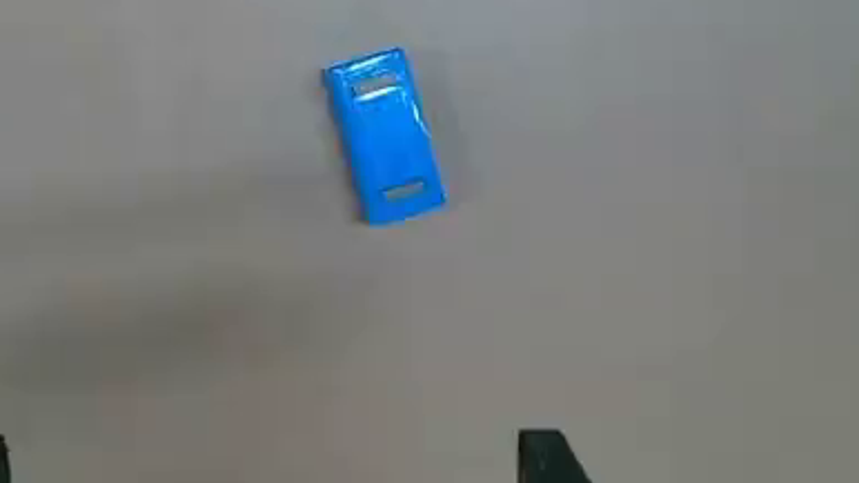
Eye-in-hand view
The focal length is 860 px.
Quick sanity check: is the small blue block eraser at column 372, row 92 closer than 8 inches to the end effector tips? True or false?
=> false
